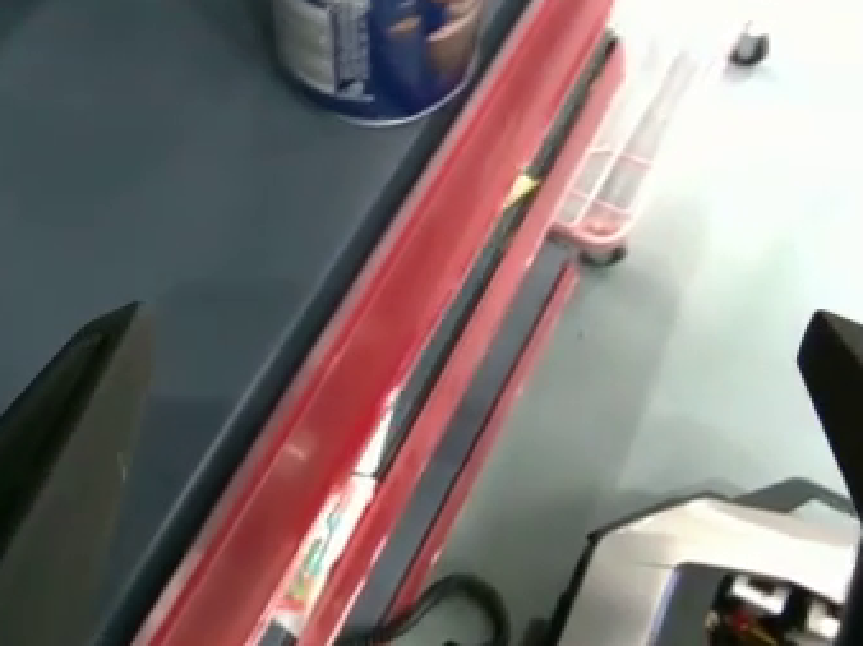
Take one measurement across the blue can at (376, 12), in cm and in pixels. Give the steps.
Real size ≈ 6.2 cm
Edge pixels: (274, 12), (483, 12)
Apparent size = 483 − 274 = 209 px
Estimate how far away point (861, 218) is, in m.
1.38
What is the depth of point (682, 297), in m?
1.30
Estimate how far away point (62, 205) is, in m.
0.26
